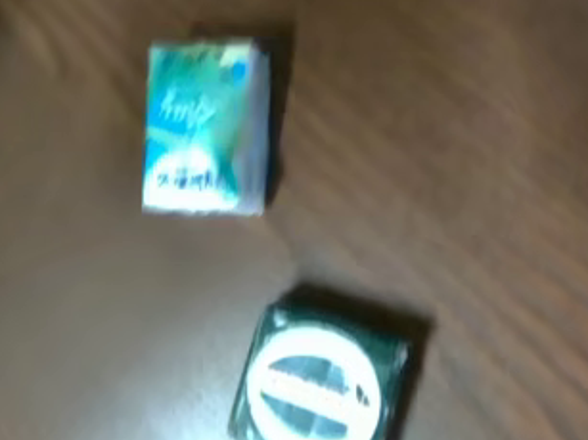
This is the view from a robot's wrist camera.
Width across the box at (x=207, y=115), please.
5.4 centimetres
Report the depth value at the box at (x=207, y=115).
26.6 centimetres
